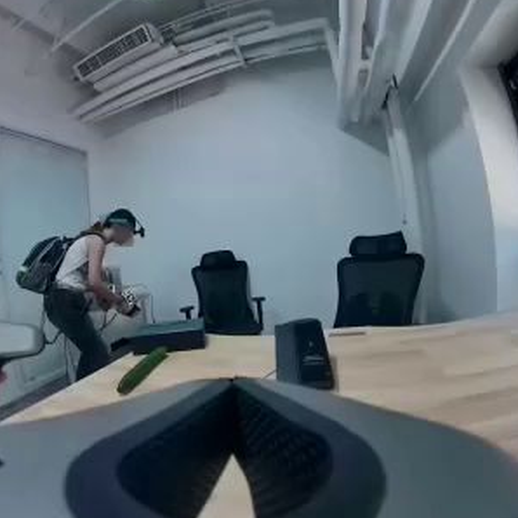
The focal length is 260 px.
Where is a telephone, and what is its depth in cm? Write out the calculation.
Location: (301, 351)
Opposite edges: (275, 354), (329, 354)
Size in the image = 329 - 275 = 54 px
True size ≈ 11.5 cm
Depth = focal length * true size / size in the image = 260 * 11.5 / 54 = 55.4 cm
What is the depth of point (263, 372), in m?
0.57
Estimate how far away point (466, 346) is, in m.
0.48
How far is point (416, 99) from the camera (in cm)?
141.0
